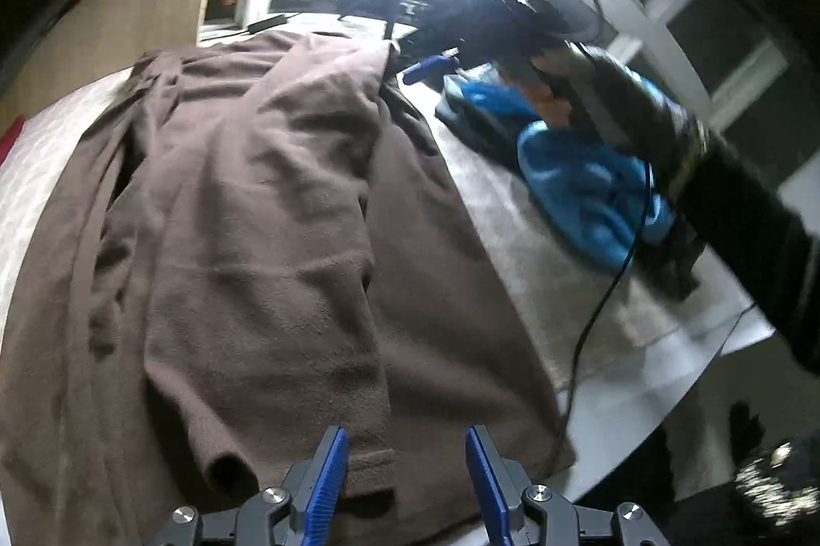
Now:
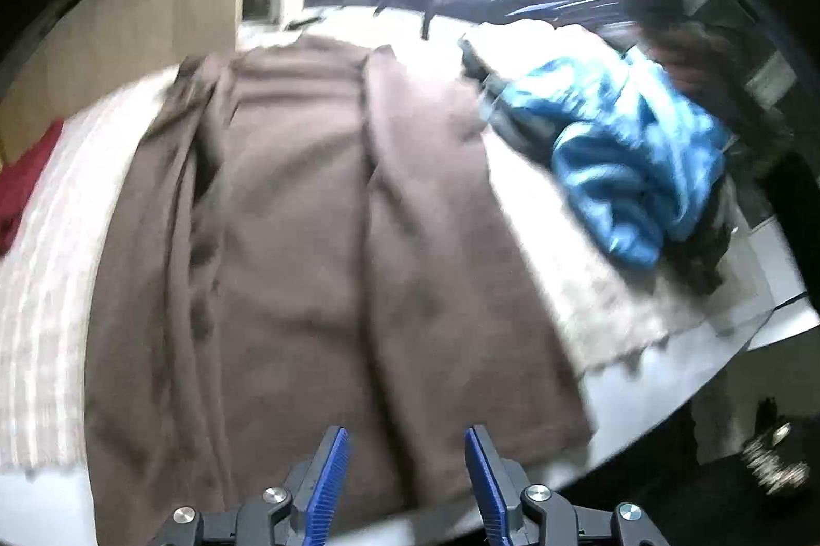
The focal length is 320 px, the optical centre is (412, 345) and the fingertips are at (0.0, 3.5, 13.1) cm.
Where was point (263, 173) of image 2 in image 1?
[190, 169]
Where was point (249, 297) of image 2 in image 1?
[160, 305]
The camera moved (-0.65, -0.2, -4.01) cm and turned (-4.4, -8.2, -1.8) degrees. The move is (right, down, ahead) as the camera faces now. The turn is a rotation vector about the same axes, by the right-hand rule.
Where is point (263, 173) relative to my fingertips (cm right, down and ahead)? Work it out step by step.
Same point in image 1: (190, 169)
Lens distortion: too large to triangulate
Depth ≈ 20.4 cm
Right of the camera ≈ -11.6 cm
Down from the camera ≈ -13.5 cm
Offset = (right, down, depth) - fingertips = (-11.6, -13.5, 20.4) - (0.0, 3.5, 13.1) = (-11.6, -17.0, 7.3) cm
Between the fingers? no
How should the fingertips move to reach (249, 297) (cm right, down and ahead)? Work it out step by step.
Same point in image 1: (160, 305)
Lens distortion: too large to triangulate
Depth ≈ 17.7 cm
Right of the camera ≈ -10.0 cm
Down from the camera ≈ -3.0 cm
Offset = (right, down, depth) - fingertips = (-10.0, -3.0, 17.7) - (0.0, 3.5, 13.1) = (-10.0, -6.5, 4.6) cm
Between the fingers? no
